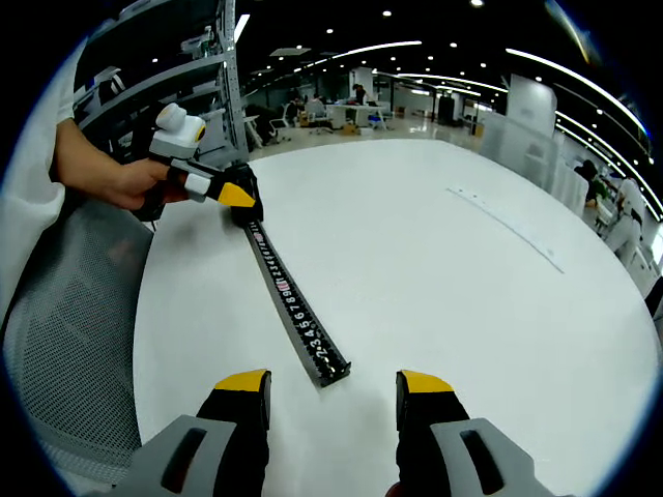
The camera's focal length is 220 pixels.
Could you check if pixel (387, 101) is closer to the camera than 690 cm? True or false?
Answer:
True.
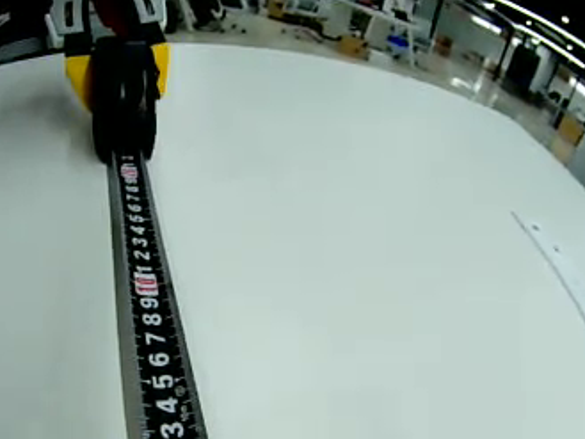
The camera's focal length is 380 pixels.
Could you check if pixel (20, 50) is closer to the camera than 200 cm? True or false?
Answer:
True.
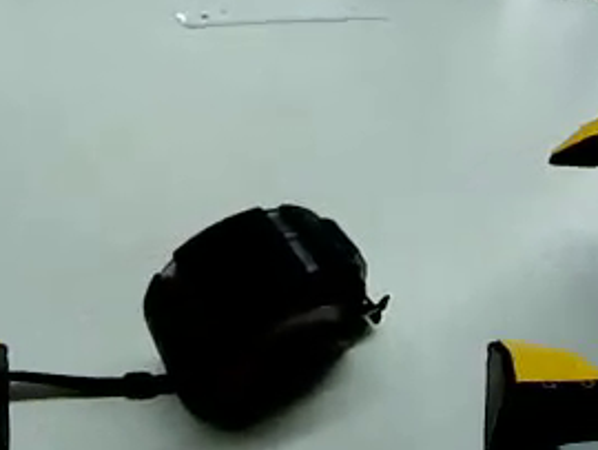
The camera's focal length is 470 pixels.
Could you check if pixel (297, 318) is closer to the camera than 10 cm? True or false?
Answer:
False.
